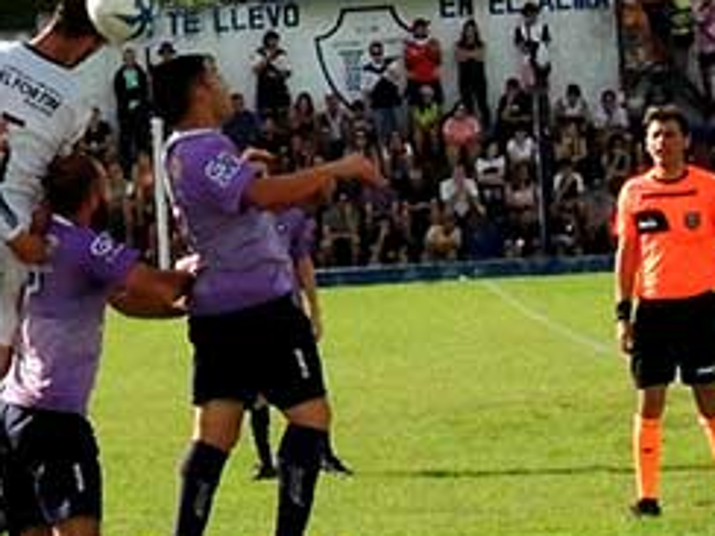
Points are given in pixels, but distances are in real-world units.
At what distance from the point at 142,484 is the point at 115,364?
1119cm

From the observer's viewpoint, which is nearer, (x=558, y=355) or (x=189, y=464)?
(x=189, y=464)

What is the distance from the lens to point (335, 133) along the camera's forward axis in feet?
138

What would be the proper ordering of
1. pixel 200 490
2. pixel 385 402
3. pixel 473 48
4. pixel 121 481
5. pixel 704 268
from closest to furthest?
pixel 200 490 → pixel 704 268 → pixel 121 481 → pixel 385 402 → pixel 473 48

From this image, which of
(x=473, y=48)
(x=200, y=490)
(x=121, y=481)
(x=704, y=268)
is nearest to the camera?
(x=200, y=490)

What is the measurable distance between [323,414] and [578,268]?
30414mm

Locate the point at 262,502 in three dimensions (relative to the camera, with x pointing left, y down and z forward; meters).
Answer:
(0.54, 1.32, 15.27)

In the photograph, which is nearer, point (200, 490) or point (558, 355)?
point (200, 490)

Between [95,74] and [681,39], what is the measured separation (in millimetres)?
9636

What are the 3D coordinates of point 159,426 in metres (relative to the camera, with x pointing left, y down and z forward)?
(1.50, 1.20, 20.49)

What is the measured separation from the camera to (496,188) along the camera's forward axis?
41163 mm

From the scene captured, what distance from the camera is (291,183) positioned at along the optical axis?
9.60 meters

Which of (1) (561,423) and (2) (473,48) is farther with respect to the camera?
(2) (473,48)

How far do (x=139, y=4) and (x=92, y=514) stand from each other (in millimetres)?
2481

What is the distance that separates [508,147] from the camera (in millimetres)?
41618

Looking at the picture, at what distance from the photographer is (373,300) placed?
36.2 meters

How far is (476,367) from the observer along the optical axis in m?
24.4

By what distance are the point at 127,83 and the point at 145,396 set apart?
62.2 feet

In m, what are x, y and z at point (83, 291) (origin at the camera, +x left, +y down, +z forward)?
(0.92, 0.08, 9.10)

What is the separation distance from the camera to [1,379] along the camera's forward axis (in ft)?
34.4

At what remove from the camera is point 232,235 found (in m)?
10.1

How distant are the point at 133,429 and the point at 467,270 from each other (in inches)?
812

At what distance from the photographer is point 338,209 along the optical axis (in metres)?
41.2
